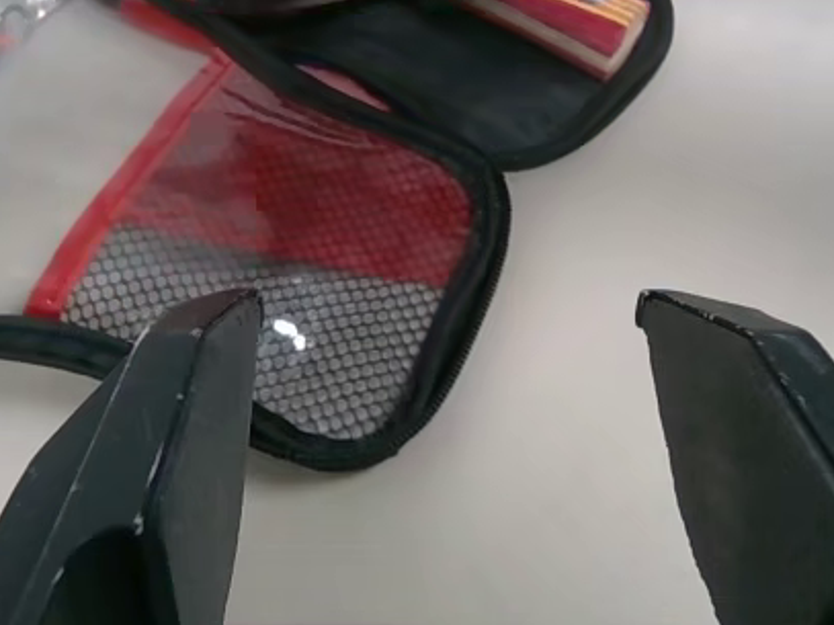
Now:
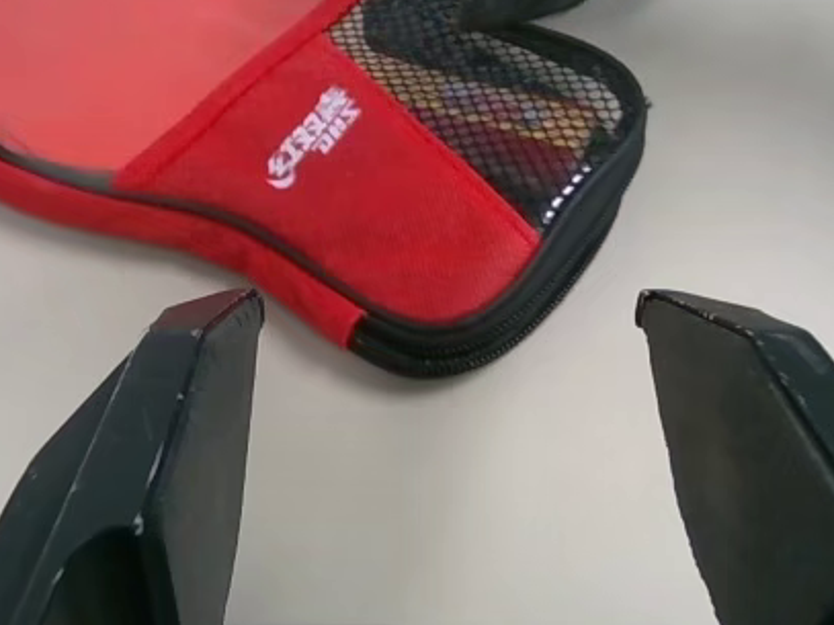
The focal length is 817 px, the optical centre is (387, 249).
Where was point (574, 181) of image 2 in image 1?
moved
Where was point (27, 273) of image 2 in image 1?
[178, 68]
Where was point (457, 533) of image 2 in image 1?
[516, 263]
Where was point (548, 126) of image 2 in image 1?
moved
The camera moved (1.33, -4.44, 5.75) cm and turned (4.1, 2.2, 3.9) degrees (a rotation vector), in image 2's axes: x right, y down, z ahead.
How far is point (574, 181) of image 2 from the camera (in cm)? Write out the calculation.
In image 1: it moved, so can't triangulate
Estimated depth ≈ 22.8 cm
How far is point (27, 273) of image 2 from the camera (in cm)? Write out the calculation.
In image 1: (178, 68)
Lens distortion: small
Corrected for the turn = (178, 68) rotated by (-4.1, -2.2, -3.9) degrees = (137, 142)
Shift in y = 142 − 273 = -131 px
Pixels from centre = 142 − 249 = -107 px
Depth = (focal length × move down − pixels from centre × move ahead) ÷ shift = (817 × (-4.44) − (-107) × 5.75) ÷ (-131) = (-3627.48 − (-615.25)) ÷ (-131) = -3012.23 ÷ (-131) = 23.0 cm
